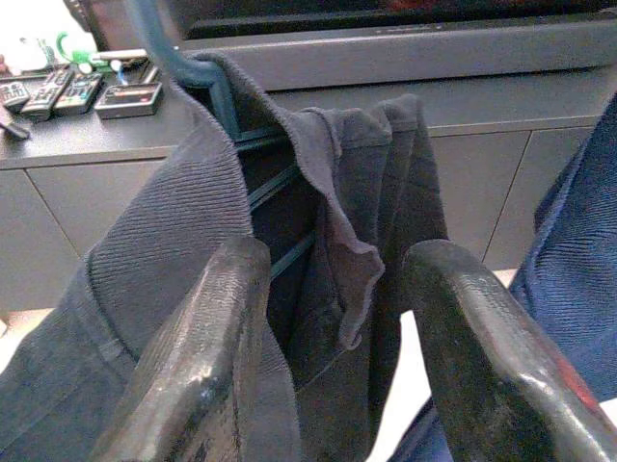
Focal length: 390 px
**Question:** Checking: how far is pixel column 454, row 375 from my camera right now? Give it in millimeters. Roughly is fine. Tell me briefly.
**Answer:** The distance from the camera to pixel column 454, row 375 is 71 millimeters.

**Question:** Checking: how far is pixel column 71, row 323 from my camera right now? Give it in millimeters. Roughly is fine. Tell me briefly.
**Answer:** The distance from the camera to pixel column 71, row 323 is 120 millimeters.

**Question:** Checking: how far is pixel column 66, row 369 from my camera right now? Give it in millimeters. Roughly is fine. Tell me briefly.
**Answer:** The distance from the camera to pixel column 66, row 369 is 126 millimeters.

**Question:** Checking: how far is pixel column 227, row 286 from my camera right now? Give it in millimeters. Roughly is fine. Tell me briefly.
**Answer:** The distance from the camera to pixel column 227, row 286 is 69 millimeters.

